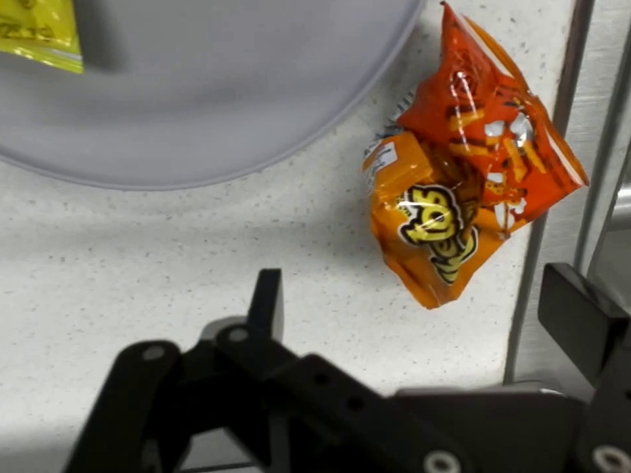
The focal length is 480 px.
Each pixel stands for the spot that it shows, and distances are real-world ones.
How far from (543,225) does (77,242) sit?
27.2cm

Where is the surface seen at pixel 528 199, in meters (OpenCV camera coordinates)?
(0.097, -0.017, 0.218)

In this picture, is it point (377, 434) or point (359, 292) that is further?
point (359, 292)

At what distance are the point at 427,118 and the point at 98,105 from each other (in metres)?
0.151

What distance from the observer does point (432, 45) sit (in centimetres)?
22.1

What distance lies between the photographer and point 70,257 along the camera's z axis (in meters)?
0.280

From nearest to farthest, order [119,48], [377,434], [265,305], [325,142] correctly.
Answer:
1. [377,434]
2. [265,305]
3. [119,48]
4. [325,142]

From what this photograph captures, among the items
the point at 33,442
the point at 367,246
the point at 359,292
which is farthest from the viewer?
the point at 33,442

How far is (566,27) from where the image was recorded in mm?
220

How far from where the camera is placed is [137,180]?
242 millimetres

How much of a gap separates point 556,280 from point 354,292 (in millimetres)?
171

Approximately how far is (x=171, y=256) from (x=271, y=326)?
0.582 feet

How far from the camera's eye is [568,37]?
0.732 feet

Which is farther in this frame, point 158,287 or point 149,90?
point 158,287

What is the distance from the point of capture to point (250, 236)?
10.99 inches

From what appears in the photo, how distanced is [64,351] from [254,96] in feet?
0.730

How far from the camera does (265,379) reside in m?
0.094

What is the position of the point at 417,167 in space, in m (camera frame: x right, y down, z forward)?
(0.042, -0.029, 0.198)

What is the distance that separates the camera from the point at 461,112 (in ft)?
0.615

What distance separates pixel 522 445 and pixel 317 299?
234mm

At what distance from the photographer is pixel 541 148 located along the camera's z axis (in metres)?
0.216

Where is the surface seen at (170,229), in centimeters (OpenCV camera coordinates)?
(-8.2, -0.4, 27.3)

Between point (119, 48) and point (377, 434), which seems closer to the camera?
point (377, 434)
